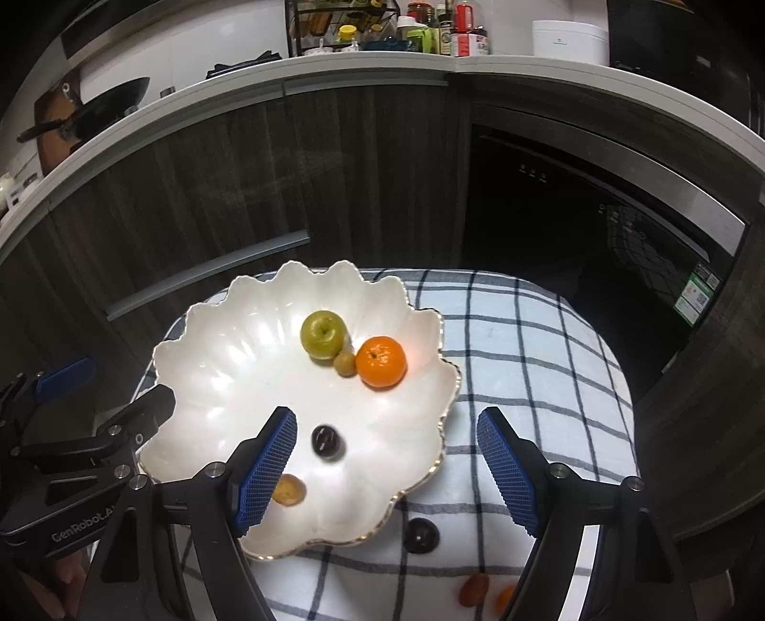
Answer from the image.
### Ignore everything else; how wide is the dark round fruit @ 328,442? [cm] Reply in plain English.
Width-wise, the dark round fruit @ 328,442 comes in at 2.5 centimetres.

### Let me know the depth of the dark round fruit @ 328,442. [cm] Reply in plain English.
The camera is separated from the dark round fruit @ 328,442 by 22.0 centimetres.

